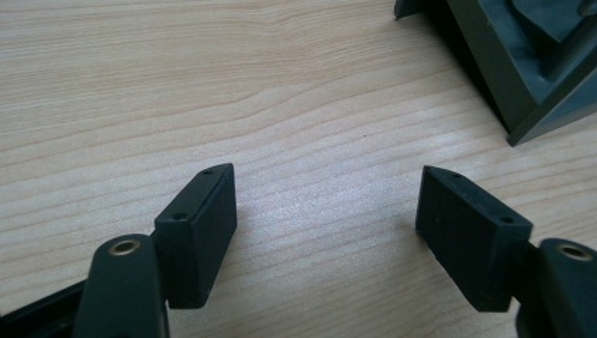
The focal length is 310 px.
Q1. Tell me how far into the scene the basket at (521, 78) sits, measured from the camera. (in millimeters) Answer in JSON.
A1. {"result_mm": 117}

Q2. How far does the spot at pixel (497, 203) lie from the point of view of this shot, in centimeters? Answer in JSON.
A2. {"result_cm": 7}

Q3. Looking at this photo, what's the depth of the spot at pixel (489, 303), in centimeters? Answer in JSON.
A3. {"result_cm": 7}

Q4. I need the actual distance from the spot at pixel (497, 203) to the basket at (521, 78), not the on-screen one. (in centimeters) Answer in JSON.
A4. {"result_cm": 8}

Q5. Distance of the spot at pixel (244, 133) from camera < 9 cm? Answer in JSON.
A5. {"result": false}

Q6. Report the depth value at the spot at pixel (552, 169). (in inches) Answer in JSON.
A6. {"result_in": 5}

